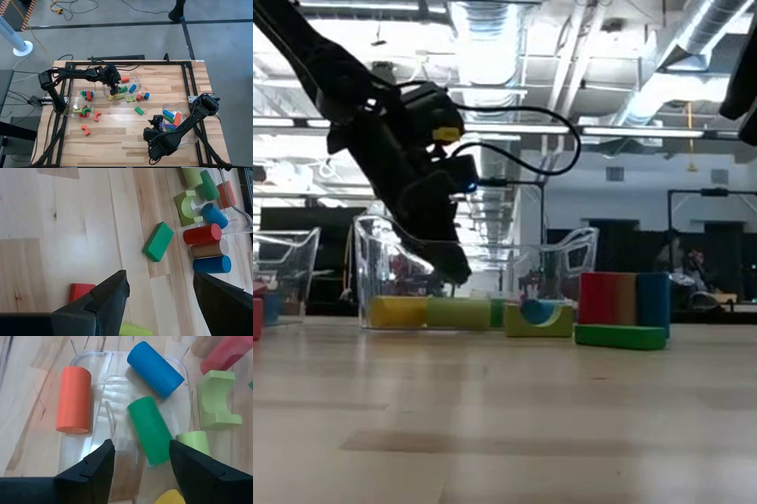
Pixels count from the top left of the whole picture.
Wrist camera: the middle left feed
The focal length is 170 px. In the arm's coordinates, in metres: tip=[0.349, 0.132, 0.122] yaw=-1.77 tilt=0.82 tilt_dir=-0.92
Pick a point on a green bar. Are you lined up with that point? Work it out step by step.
Green bar: pixel (158, 240)
Spot straight below the gripper: (96, 280)
Error right in the image ≈ 0.088 m
Error up in the image ≈ 0.063 m
Image right, in the arm's axes = (cos(yaw), sin(yaw)) = (cos(-1.77), sin(-1.77)) = (-0.198, -0.980)
Image up, in the arm's axes = (-sin(yaw), cos(yaw)) = (0.980, -0.198)
Move = error right × image right + error up × image up = 0.088 × (-0.198, -0.980) + 0.063 × (0.980, -0.198) = (0.044, -0.099) m
Goal = tip + move = (0.349, 0.132) + (0.044, -0.099) = (0.393, 0.033) m
Distance to move = √(0.044² + (-0.099)²) = 0.108 m
Lined up (within 0.02 m)? 0.108 ≥ 0.02, so no
